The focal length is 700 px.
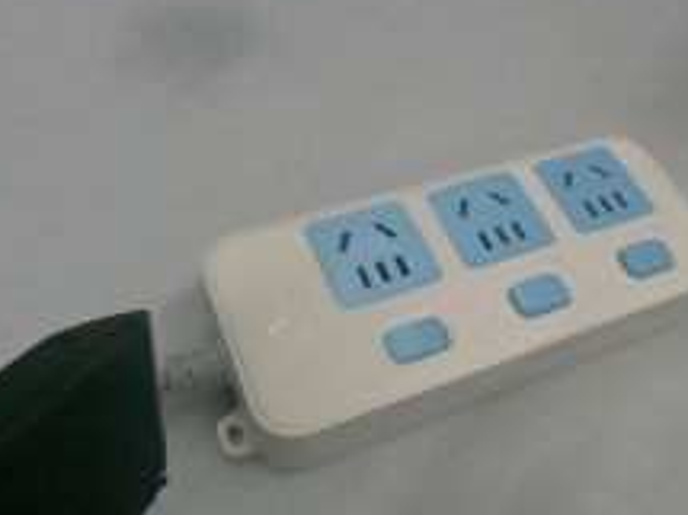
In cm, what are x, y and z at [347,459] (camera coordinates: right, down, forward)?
(0.1, 6.1, 20.8)

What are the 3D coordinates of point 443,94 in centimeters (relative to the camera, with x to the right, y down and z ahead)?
(4.5, -7.2, 30.8)

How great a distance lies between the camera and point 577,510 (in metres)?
0.20

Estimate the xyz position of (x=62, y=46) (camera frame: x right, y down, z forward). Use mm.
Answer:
(-118, -90, 318)

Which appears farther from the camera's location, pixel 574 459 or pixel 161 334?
pixel 161 334

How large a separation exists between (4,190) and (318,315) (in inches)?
5.41

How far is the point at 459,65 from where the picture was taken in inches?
12.60

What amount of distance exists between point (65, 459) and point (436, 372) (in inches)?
5.30

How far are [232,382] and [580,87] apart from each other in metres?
0.21

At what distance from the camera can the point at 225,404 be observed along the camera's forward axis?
218mm

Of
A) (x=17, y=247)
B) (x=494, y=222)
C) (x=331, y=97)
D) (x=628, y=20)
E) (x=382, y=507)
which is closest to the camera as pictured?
(x=382, y=507)

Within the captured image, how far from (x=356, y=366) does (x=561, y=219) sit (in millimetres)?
88

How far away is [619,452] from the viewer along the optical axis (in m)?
0.21

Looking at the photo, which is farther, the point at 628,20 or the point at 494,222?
the point at 628,20

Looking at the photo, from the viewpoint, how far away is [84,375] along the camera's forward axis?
74 mm

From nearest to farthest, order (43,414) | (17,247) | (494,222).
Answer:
(43,414) < (494,222) < (17,247)

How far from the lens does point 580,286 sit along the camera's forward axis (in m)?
0.21

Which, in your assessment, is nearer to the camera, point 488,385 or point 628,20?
point 488,385

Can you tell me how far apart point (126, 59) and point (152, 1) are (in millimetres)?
41

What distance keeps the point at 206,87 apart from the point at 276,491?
17.7 centimetres

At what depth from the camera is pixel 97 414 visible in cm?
7.6

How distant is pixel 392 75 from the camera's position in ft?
1.03

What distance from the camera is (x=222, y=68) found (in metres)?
0.31
